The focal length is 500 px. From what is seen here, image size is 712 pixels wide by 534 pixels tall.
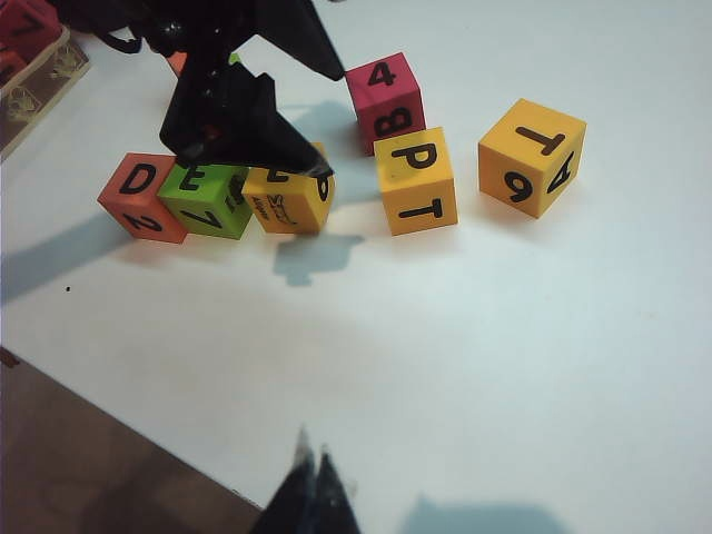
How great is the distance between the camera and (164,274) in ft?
1.341

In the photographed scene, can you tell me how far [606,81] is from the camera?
417 mm

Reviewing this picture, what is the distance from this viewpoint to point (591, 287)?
32.5 cm

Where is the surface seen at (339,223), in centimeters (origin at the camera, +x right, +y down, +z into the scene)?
(-1.8, -3.3, 39.8)

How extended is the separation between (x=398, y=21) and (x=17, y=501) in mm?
1290

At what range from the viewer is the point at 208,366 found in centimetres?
35.4

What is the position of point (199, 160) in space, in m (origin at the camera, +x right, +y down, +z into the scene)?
(-0.082, -0.053, 0.256)

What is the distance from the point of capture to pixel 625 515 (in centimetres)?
25.6

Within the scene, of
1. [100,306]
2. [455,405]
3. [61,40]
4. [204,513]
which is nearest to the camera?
[455,405]

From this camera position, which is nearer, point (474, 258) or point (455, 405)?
point (455, 405)

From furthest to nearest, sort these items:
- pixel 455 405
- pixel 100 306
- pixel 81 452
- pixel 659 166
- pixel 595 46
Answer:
pixel 81 452 → pixel 595 46 → pixel 100 306 → pixel 659 166 → pixel 455 405

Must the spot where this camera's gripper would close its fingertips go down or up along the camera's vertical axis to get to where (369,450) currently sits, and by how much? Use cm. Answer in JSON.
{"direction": "down", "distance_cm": 7.2}

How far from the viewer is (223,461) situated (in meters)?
0.315

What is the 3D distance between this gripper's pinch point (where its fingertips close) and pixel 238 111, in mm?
175

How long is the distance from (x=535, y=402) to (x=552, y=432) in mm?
18

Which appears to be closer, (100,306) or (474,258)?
(474,258)

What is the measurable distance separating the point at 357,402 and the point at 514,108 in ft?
0.743

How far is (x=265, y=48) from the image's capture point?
1.808ft

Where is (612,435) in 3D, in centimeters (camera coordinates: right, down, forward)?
(13.6, 9.3, 27.7)

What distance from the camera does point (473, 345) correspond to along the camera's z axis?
1.051 ft

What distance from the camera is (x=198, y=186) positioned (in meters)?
0.380

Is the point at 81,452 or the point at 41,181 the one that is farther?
the point at 81,452

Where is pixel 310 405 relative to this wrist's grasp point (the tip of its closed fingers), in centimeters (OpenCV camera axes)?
(-2.4, 5.2, 22.7)

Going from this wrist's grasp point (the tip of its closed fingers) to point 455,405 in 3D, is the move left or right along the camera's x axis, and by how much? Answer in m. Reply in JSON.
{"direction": "right", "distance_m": 0.065}

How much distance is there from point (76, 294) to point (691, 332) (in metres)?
0.444

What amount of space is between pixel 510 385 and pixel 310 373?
126 mm

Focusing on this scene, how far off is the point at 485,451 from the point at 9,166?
55.0 centimetres
